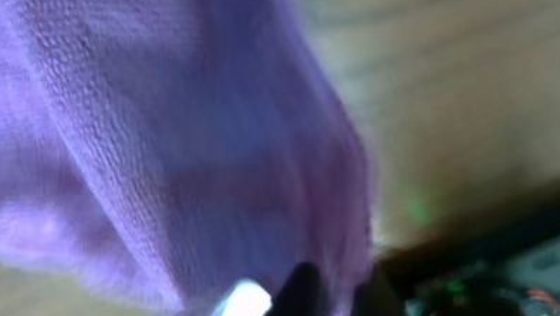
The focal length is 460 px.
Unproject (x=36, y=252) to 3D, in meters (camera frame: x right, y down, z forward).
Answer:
(-0.119, 0.046, 0.245)

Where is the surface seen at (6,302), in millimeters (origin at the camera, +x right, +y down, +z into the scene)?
(-147, 78, 274)

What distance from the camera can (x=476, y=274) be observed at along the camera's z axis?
0.849 ft

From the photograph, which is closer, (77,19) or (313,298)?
(313,298)

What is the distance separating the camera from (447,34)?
0.209 m

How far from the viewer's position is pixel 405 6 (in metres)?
0.201

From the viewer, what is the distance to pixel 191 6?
17.4 cm

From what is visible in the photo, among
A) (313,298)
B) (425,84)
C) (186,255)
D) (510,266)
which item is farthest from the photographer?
(510,266)

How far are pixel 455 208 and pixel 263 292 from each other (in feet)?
0.549

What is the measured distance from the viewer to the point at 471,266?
267 millimetres

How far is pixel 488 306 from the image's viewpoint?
0.246m

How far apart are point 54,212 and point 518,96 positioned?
235 mm

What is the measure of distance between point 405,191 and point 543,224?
0.094 m

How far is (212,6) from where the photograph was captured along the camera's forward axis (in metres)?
0.177

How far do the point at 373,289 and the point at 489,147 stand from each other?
0.640 ft

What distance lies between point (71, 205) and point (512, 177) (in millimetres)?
233

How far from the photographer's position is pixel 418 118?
0.232 m

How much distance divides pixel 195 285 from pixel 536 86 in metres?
0.193

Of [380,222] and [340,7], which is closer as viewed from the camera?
[340,7]

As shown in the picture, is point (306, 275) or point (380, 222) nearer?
point (306, 275)

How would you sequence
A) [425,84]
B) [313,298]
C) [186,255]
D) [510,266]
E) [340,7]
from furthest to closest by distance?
[510,266] → [425,84] → [340,7] → [186,255] → [313,298]

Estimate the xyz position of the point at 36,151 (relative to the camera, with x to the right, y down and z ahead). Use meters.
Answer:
(-0.107, -0.003, 0.218)

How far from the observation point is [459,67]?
21.8 centimetres
